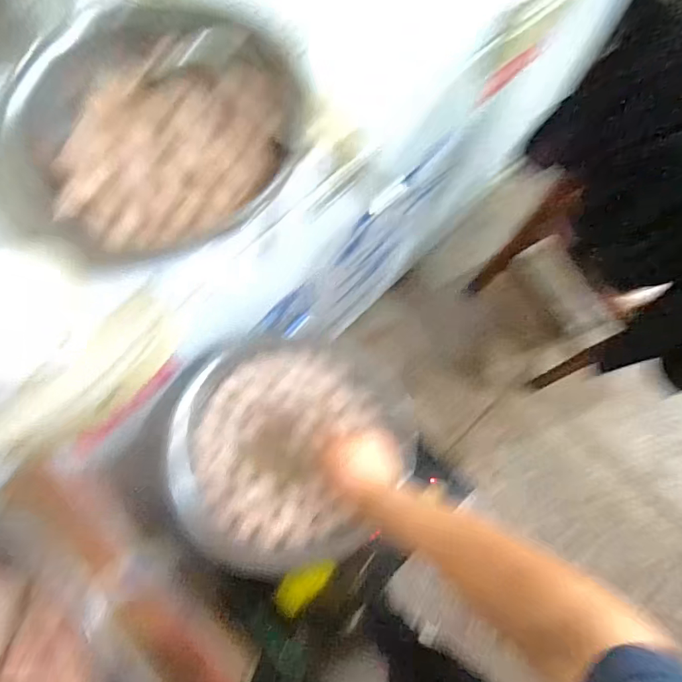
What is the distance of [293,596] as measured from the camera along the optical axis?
661 mm

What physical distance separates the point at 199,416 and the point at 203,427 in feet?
0.055

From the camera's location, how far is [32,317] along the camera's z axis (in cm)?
46.1

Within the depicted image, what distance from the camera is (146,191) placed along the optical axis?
1.645ft

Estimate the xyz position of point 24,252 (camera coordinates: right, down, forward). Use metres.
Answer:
(-0.329, -0.091, 0.466)

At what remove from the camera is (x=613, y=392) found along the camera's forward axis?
4.654ft

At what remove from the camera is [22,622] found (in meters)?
0.412

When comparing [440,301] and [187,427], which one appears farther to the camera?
[440,301]

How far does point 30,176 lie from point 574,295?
1.299 m

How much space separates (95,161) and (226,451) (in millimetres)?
403

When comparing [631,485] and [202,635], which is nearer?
[202,635]

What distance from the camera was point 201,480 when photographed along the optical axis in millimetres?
635

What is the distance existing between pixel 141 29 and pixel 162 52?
0.095 feet

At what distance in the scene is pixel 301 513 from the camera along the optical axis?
64.5cm

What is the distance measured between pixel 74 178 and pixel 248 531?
0.495 meters

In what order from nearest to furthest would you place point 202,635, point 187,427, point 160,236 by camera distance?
point 160,236, point 202,635, point 187,427

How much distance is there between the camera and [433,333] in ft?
4.882

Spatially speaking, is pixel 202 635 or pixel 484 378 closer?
pixel 202 635

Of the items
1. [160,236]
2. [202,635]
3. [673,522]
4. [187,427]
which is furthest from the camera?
[673,522]

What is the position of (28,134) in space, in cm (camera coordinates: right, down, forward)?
(-33.9, -22.3, 49.3)

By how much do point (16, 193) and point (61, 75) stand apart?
138 mm

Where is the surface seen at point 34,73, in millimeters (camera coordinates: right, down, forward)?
(-330, -287, 492)

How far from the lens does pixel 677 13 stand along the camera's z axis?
1844mm
